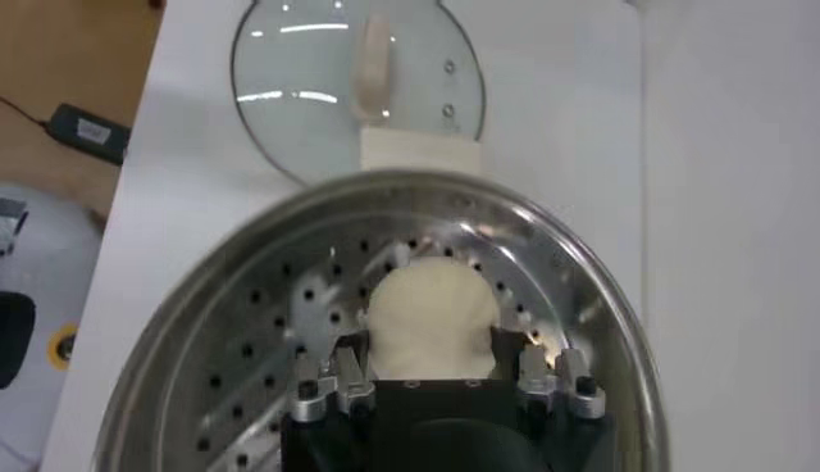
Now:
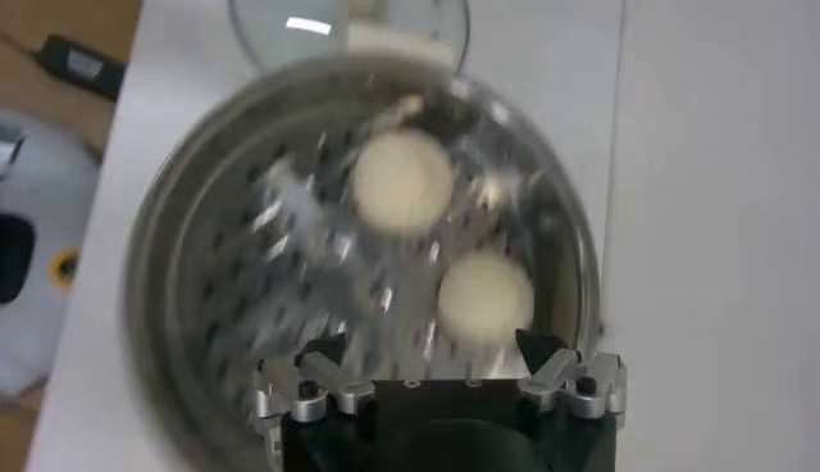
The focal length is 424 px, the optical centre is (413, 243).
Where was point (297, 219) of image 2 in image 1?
[308, 345]
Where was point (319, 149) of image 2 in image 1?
[332, 261]
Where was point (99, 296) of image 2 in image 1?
[87, 417]
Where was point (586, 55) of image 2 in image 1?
[606, 117]
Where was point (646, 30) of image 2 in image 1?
[666, 87]
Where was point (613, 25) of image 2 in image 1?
[631, 83]
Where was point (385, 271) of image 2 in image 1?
hidden
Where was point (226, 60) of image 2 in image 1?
[229, 146]
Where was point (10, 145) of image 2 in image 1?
[13, 221]
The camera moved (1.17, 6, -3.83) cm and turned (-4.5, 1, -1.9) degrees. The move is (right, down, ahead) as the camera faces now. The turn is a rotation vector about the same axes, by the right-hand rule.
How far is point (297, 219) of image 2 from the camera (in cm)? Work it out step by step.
Same point in image 1: (308, 345)
Lens distortion: small
Corrected for the turn = (308, 345) rotated by (4.5, -1, 1.9) degrees = (299, 307)
Parallax in y = 307 - 219 = 88 px
Pixels from centre = 307 - 243 = 64 px
Depth = (focal length * move down - pixels from centre * move ahead) / parallax = (424 * 6 - 64 * (-3.83)) / 88 = (2544 - (-245.12)) / 88 = 2789.12 / 88 = 31.7 cm
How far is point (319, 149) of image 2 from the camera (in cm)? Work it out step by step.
Same point in image 1: (332, 261)
Lens distortion: small
Corrected for the turn = (332, 261) rotated by (4.5, -1, 1.9) degrees = (324, 225)
Parallax in y = 225 - 149 = 76 px
Pixels from centre = 225 - 243 = -18 px
Depth = (focal length * move down - pixels from centre * move ahead) / parallax = (424 * 6 - (-18) * (-3.83)) / 76 = (2544 - 68.94) / 76 = 2475.06 / 76 = 32.6 cm
